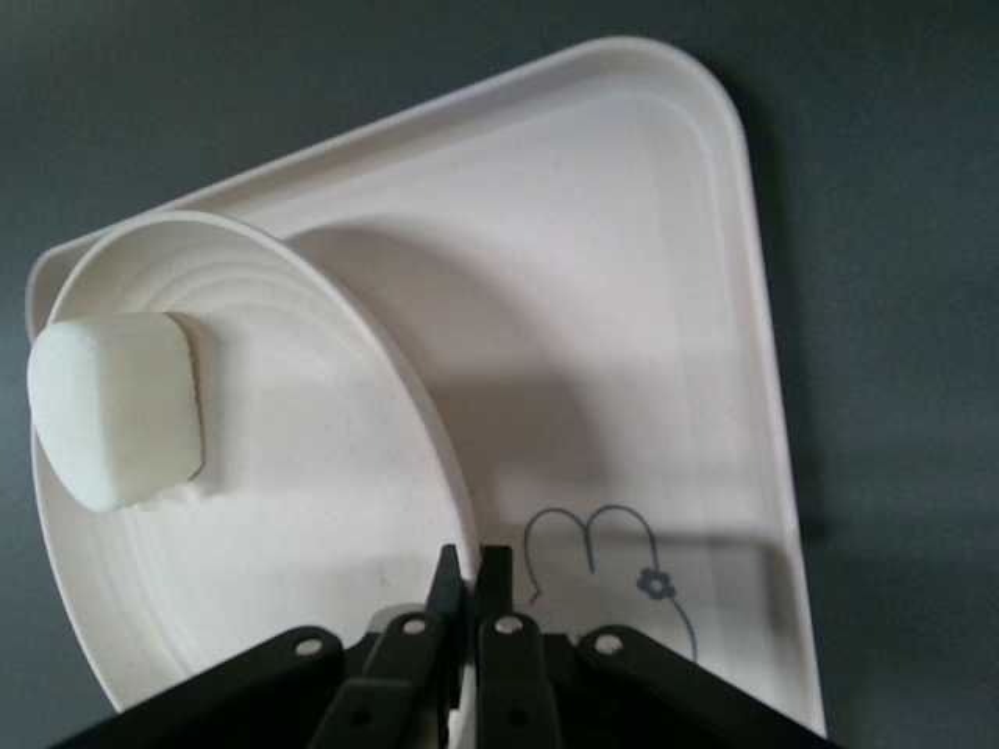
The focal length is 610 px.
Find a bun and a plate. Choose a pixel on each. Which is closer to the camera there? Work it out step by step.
Bun: at (119, 409), depth ≈ 17.8 cm
Plate: at (295, 609), depth ≈ 20.0 cm
Compare the depths: 17.8 < 20.0
Closer to the camera: bun
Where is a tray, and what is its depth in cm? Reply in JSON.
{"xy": [656, 312], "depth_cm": 15.7}
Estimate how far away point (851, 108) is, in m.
0.136
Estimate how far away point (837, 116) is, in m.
0.137
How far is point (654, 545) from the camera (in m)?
0.167
